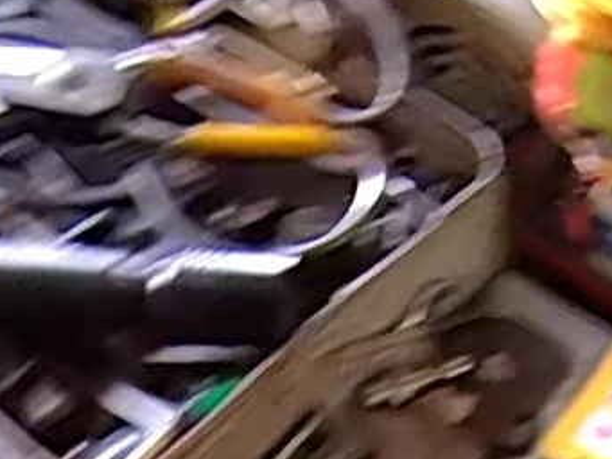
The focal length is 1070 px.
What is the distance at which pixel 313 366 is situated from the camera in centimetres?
37.8

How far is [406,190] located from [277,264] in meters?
0.069

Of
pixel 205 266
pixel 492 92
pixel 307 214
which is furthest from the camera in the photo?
pixel 492 92

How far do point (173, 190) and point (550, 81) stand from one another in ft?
0.477

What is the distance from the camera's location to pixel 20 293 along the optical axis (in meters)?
0.378

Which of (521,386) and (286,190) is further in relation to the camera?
(286,190)

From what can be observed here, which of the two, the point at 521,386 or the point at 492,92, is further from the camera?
the point at 492,92

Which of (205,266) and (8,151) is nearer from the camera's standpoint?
(205,266)

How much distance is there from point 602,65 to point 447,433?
13.9 centimetres

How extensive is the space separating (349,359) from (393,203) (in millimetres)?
61

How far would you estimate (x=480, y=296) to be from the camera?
0.427 m

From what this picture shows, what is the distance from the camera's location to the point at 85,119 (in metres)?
0.422

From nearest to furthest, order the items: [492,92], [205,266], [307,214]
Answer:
[205,266], [307,214], [492,92]

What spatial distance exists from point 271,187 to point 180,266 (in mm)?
65

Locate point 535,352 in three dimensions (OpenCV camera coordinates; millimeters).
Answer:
(86, 46, 393)

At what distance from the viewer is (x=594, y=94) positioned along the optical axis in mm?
359

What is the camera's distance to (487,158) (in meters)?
0.398

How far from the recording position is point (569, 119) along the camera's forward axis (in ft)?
1.226

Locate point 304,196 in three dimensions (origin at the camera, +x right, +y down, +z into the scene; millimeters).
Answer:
(0, -12, 414)

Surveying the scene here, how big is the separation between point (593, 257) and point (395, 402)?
10.2cm

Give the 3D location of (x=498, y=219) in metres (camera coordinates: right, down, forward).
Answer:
(0.072, -0.004, 0.400)

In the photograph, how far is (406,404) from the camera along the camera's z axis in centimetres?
38.1

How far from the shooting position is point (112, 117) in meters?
0.423
